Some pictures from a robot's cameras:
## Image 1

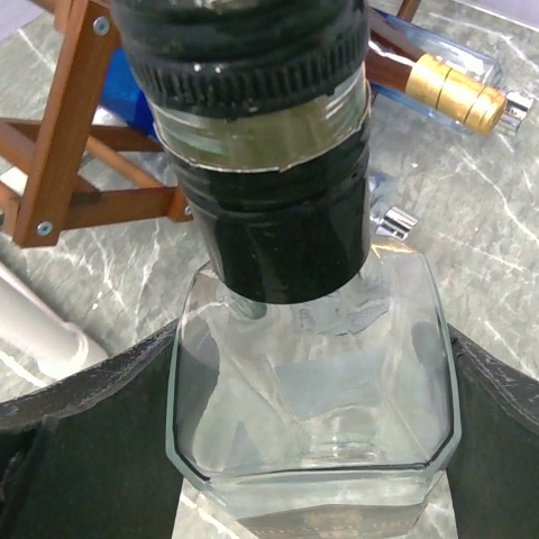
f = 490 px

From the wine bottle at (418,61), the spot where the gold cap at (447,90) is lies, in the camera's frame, 1.8 cm right, 2.1 cm down and 0.4 cm back.
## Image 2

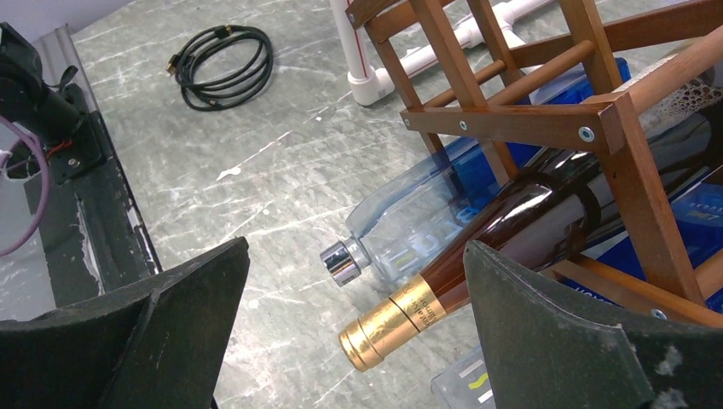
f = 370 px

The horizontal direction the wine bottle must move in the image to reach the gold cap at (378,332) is left.
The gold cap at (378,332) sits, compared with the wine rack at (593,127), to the left in the photo.
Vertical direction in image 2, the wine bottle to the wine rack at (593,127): up.
